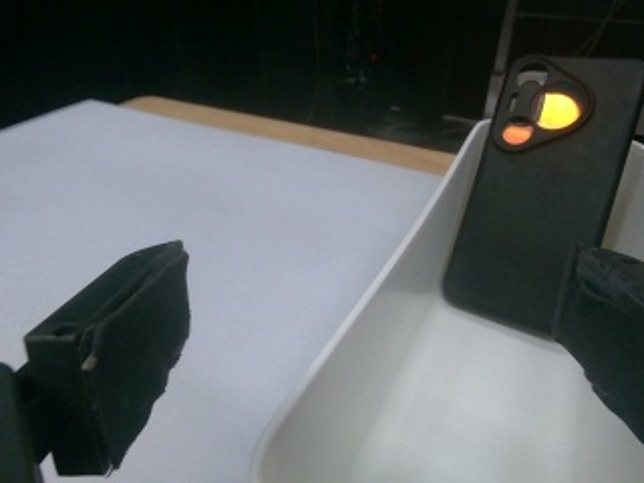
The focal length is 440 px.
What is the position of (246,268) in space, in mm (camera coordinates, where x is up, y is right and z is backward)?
(-20, -54, -316)

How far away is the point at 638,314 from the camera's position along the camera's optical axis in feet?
0.23

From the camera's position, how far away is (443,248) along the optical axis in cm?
25.8

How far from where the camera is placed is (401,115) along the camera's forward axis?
7.186 feet

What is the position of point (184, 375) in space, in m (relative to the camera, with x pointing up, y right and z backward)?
(-0.074, -0.076, -0.242)

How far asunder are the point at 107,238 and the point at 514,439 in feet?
1.03

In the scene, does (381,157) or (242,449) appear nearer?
(242,449)

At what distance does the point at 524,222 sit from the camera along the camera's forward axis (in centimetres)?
25.1

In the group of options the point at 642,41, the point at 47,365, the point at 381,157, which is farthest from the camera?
the point at 642,41

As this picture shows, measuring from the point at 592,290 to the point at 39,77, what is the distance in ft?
4.71

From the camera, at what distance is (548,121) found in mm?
252

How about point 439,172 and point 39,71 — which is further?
point 39,71

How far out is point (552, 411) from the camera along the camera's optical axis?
8.52 inches

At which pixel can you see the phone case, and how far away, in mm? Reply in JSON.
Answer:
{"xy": [546, 190], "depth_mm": 248}

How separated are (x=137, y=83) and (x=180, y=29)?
9.54 inches

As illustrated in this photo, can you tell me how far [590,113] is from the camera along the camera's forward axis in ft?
0.79

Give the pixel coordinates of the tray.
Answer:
[375,302]

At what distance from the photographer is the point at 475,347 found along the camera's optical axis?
0.25m

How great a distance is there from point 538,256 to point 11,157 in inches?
20.80
